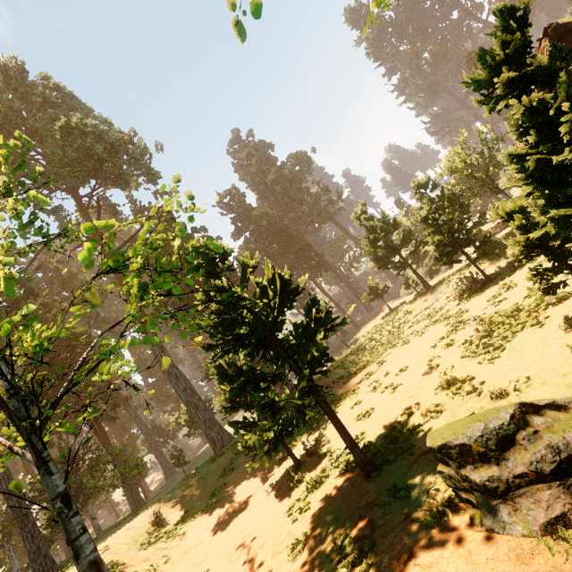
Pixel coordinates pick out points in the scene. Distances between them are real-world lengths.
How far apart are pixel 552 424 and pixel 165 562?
49.9ft

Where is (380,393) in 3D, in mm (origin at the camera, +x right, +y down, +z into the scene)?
(4544, 5190, 13781)

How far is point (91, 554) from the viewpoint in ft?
16.2

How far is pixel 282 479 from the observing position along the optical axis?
12.9 metres

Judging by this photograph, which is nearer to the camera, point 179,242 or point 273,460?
point 179,242

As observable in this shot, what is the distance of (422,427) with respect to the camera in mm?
8539

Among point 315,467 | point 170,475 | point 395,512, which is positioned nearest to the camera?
point 395,512

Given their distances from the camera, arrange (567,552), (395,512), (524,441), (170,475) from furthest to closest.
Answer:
(170,475) → (395,512) → (524,441) → (567,552)

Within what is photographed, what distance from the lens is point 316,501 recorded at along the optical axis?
29.0ft

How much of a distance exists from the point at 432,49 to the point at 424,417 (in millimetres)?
95035

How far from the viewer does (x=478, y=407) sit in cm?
750

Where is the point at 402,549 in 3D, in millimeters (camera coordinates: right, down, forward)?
(2116, 4774, 5188)

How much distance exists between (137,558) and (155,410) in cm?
5892

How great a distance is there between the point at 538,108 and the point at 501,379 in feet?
21.9

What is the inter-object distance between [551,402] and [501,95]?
5.48 metres

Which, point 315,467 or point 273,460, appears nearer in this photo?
point 315,467

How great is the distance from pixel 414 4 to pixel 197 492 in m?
112

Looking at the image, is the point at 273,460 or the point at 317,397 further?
the point at 273,460

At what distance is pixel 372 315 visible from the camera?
47719 mm

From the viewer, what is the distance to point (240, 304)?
789cm

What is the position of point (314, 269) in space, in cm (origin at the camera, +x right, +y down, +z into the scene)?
(533, -313, 5416)

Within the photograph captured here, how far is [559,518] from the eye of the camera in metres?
3.75

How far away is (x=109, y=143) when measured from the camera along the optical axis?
27.5 metres
